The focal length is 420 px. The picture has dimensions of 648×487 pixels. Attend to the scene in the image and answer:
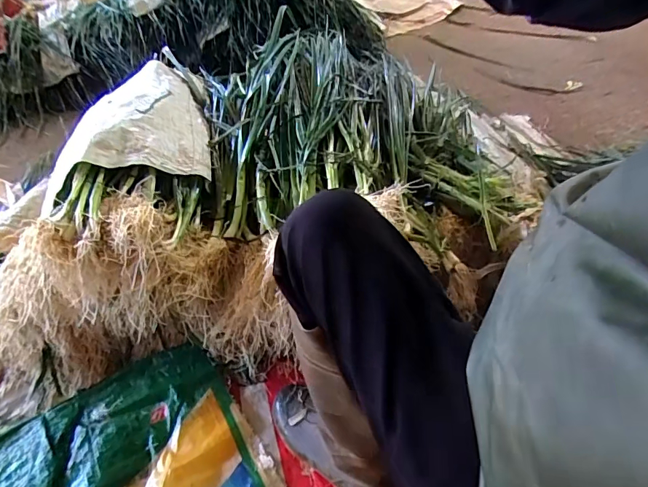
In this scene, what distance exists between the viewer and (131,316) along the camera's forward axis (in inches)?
25.74

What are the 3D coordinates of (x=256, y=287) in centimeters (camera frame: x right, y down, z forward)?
(-10.4, 6.8, 65.3)

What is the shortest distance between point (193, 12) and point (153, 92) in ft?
2.59

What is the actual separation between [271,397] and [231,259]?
249 mm

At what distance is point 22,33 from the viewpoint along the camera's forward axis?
1.72 m

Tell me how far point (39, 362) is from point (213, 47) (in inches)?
49.73

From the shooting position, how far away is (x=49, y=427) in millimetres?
713

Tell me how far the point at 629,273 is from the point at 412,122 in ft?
2.45

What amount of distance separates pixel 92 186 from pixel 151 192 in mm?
88

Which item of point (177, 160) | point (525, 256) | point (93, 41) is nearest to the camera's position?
point (525, 256)

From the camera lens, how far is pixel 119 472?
65.2cm

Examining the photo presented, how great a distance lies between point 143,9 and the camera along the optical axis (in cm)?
158.6

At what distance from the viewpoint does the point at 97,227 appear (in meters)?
0.62

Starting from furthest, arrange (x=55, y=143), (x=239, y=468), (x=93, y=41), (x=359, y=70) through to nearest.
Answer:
(x=93, y=41)
(x=55, y=143)
(x=359, y=70)
(x=239, y=468)

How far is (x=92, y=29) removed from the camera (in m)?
1.60

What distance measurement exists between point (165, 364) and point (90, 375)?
0.13 m

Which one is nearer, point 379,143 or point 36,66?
point 379,143

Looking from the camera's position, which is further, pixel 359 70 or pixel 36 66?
pixel 36 66

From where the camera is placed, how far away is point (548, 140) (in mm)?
1317

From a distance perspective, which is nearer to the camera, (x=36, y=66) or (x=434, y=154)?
(x=434, y=154)

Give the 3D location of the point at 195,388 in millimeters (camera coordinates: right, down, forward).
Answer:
(-232, 262, 760)

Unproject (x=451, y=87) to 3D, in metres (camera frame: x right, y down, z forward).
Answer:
(0.470, -0.572, 1.549)

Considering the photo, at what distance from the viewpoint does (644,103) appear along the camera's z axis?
149.5cm
